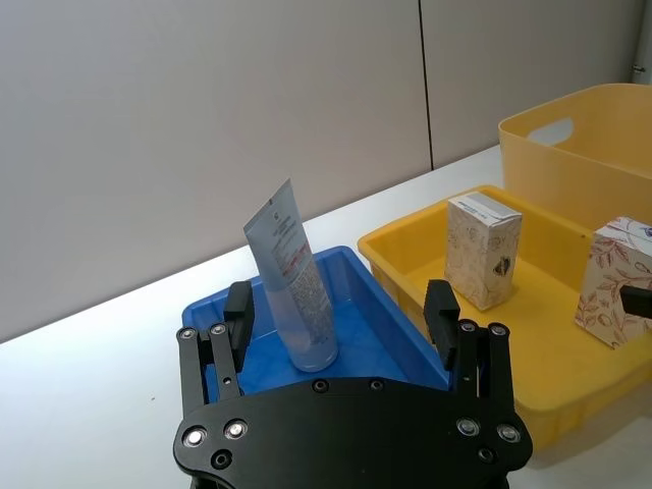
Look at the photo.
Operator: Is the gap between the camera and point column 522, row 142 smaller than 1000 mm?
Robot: yes
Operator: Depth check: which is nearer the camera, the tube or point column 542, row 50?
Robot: the tube
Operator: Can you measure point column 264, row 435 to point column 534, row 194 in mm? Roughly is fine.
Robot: 406 mm
